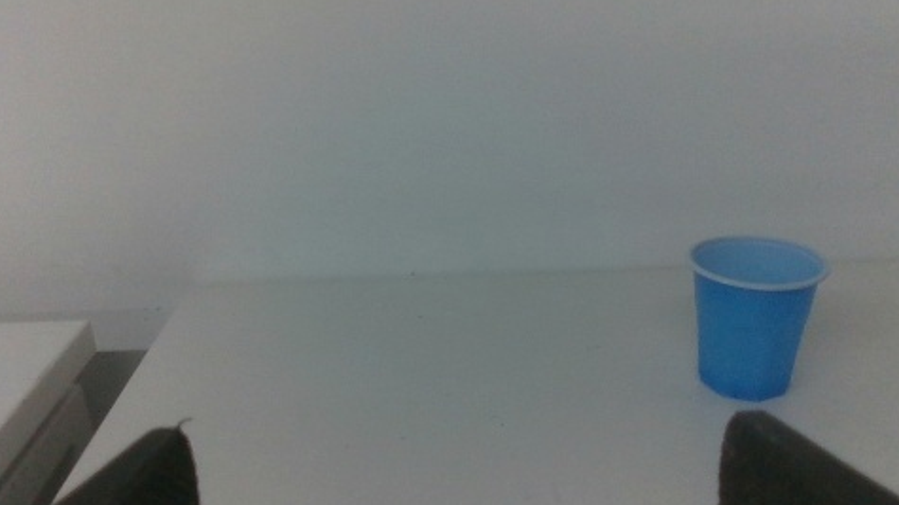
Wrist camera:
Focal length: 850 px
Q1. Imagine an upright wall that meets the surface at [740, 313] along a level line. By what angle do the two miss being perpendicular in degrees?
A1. 81°

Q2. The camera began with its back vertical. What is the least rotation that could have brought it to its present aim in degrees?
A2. 23°

